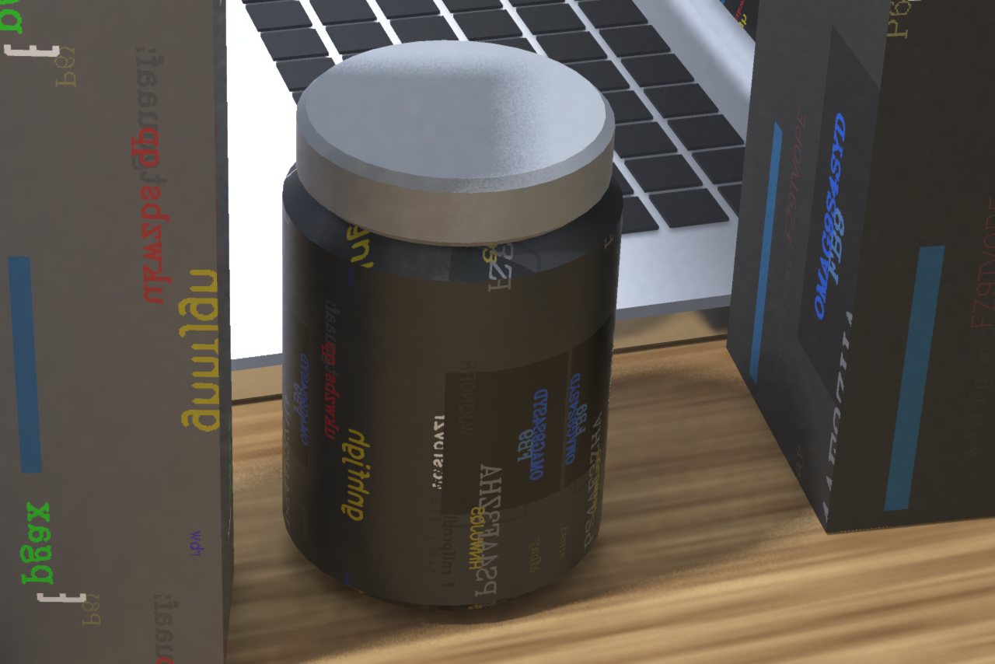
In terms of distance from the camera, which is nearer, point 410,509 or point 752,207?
point 410,509

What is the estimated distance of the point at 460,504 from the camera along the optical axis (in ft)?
1.876

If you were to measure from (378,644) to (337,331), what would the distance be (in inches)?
2.74

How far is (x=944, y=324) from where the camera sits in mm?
598

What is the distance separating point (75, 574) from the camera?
21.81 inches

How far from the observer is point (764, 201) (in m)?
0.645

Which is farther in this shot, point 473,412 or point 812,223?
point 812,223

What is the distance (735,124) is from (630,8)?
0.242 ft

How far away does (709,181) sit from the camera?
733 millimetres

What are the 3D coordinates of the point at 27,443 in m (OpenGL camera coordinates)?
(-0.090, -0.021, -0.537)

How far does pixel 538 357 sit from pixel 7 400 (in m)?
0.105

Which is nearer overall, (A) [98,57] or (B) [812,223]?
(A) [98,57]

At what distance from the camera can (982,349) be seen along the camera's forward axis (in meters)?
0.604

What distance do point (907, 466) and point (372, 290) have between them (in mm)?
138

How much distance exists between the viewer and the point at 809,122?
0.609 m

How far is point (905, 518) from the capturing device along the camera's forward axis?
62.4 cm

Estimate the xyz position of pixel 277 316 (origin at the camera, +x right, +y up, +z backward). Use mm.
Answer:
(-52, 4, -668)

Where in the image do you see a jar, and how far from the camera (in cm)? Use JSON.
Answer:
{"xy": [448, 322], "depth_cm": 54.9}
